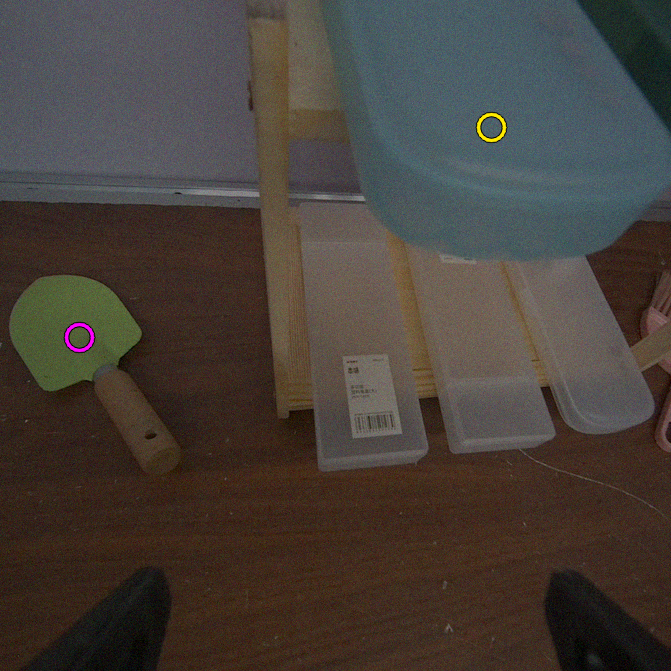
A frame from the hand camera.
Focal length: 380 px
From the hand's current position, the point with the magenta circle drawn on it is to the left.
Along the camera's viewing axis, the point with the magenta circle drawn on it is 28.1cm out.
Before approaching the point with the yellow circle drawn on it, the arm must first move 2.7cm right and 9.2cm up.
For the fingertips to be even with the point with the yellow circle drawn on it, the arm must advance 2.7cm.
